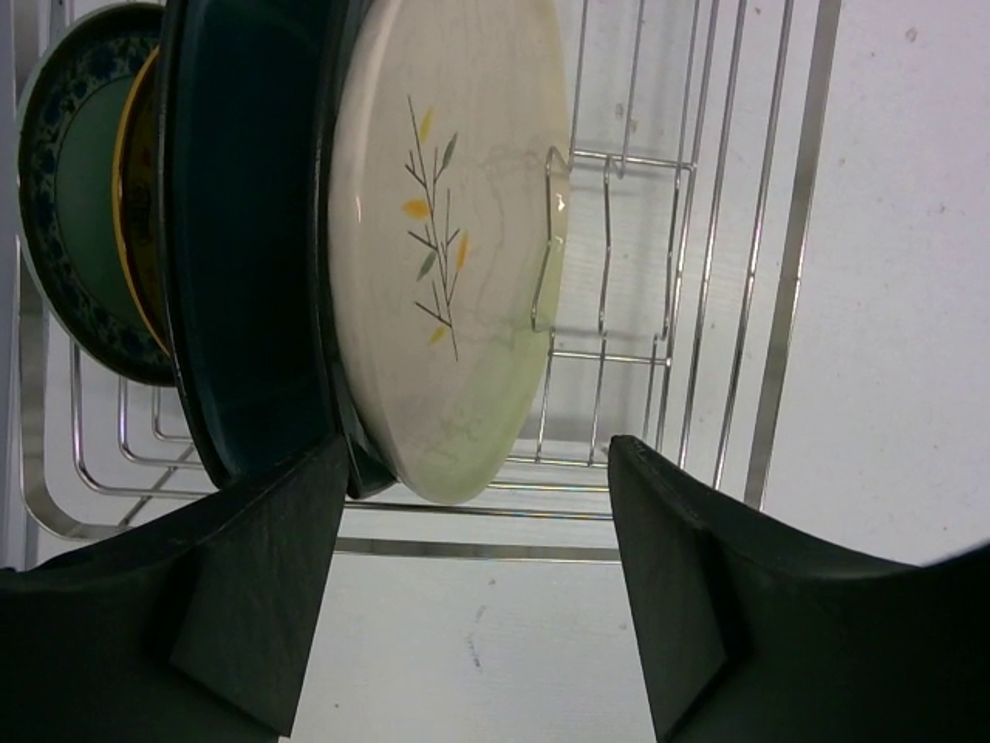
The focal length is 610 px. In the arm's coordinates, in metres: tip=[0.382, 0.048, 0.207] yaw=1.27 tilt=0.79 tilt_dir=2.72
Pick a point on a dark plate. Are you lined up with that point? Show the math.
Dark plate: pixel (238, 68)
Spot straight below the gripper: (460, 405)
Error right in the image ~ -0.057 m
Error up in the image ~ 0.093 m
Image right, in the arm's axes = (cos(yaw), sin(yaw)) = (cos(1.27), sin(1.27)) = (0.296, 0.955)
Image up, in the arm's axes = (-sin(yaw), cos(yaw)) = (-0.955, 0.296)
Move = error right * image right + error up * image up = -0.057 * (0.296, 0.955) + 0.093 * (-0.955, 0.296) = (-0.106, -0.027) m
Target = tip + move = (0.382, 0.048) + (-0.106, -0.027) = (0.276, 0.021) m
Distance to move = sqrt((-0.106)**2 + (-0.027)**2) = 0.109 m
Lined up (within 0.02 m)? 0.109 >= 0.02, so no
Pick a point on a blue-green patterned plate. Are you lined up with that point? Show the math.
Blue-green patterned plate: pixel (78, 92)
Spot straight below the gripper: (460, 405)
Error right in the image ~ -0.132 m
Error up in the image ~ 0.111 m
Image right, in the arm's axes = (cos(yaw), sin(yaw)) = (cos(1.27), sin(1.27)) = (0.296, 0.955)
Image up, in the arm's axes = (-sin(yaw), cos(yaw)) = (-0.955, 0.296)
Move = error right * image right + error up * image up = -0.132 * (0.296, 0.955) + 0.111 * (-0.955, 0.296) = (-0.145, -0.093) m
Target = tip + move = (0.382, 0.048) + (-0.145, -0.093) = (0.237, -0.045) m
Distance to move = sqrt((-0.145)**2 + (-0.093)**2) = 0.172 m
Lined up (within 0.02 m)? 0.172 >= 0.02, so no
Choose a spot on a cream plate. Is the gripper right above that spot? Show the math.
Cream plate: pixel (421, 263)
Spot straight below the gripper: (460, 405)
Error right in the image ~ -0.013 m
Error up in the image ~ 0.047 m
Image right, in the arm's axes = (cos(yaw), sin(yaw)) = (cos(1.27), sin(1.27)) = (0.296, 0.955)
Image up, in the arm's axes = (-sin(yaw), cos(yaw)) = (-0.955, 0.296)
Move = error right * image right + error up * image up = -0.013 * (0.296, 0.955) + 0.047 * (-0.955, 0.296) = (-0.049, 0.001) m
Target = tip + move = (0.382, 0.048) + (-0.049, 0.001) = (0.333, 0.049) m
Distance to move = sqrt((-0.049)**2 + 0.001**2) = 0.049 m
Lined up (within 0.02 m)? 0.049 >= 0.02, so no
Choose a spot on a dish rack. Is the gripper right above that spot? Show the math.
Dish rack: pixel (686, 243)
Spot straight below the gripper: (460, 405)
Error right in the image ~ 0.141 m
Error up in the image ~ 0.073 m
Image right, in the arm's axes = (cos(yaw), sin(yaw)) = (cos(1.27), sin(1.27)) = (0.296, 0.955)
Image up, in the arm's axes = (-sin(yaw), cos(yaw)) = (-0.955, 0.296)
Move = error right * image right + error up * image up = 0.141 * (0.296, 0.955) + 0.073 * (-0.955, 0.296) = (-0.028, 0.156) m
Target = tip + move = (0.382, 0.048) + (-0.028, 0.156) = (0.354, 0.204) m
Distance to move = sqrt((-0.028)**2 + 0.156**2) = 0.158 m
Lined up (within 0.02 m)? 0.158 >= 0.02, so no
